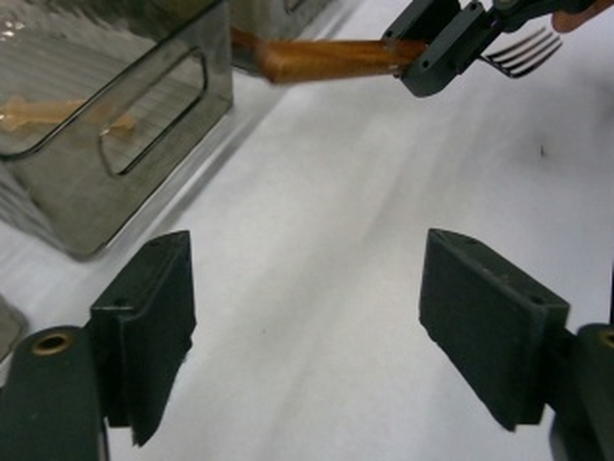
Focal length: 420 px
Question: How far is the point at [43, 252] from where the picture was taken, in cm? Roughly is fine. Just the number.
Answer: 21

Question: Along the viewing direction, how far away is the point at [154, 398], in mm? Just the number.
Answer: 72

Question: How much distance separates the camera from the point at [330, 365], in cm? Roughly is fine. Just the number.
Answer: 19

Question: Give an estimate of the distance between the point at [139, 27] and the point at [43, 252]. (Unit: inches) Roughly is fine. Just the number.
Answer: 6

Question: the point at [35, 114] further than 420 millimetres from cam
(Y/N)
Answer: N.

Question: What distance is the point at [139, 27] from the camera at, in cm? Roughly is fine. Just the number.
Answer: 27

